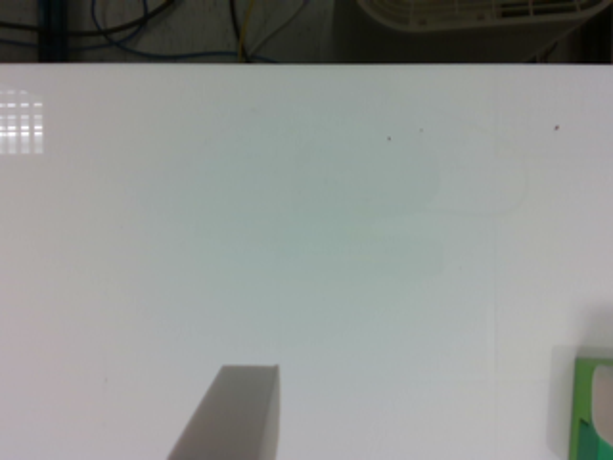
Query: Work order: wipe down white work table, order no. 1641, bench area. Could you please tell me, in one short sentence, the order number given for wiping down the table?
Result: The order number is 1641.
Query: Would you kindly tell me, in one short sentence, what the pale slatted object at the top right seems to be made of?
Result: It seems to be made of plastic.
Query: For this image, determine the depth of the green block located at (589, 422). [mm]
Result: 272
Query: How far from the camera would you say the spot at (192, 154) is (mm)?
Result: 284
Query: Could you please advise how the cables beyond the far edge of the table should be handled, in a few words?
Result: Gently, without pulling or snagging them.
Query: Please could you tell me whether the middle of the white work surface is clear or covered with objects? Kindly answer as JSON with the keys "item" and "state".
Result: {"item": "middle of the white work surface", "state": "clear"}
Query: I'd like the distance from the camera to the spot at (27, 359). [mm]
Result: 288
